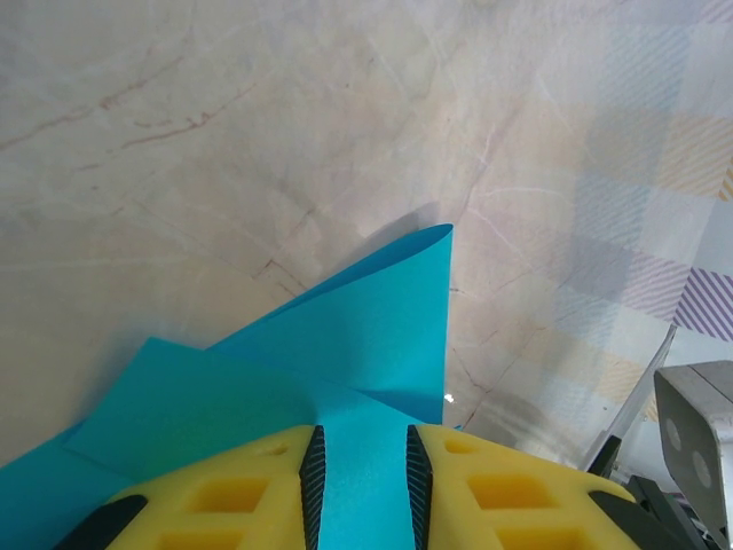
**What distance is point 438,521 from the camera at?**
2.6 in

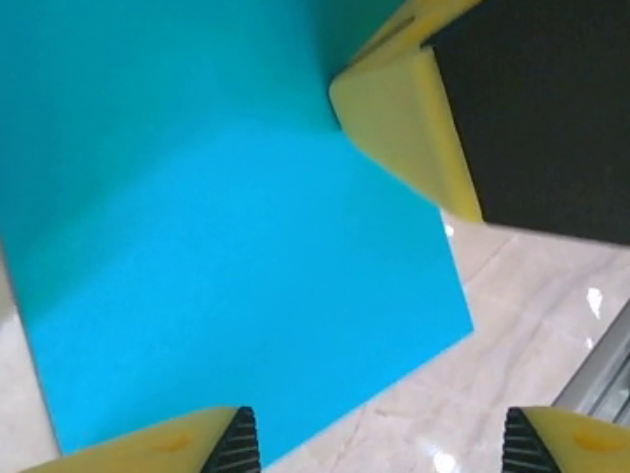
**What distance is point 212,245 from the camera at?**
5.2 in

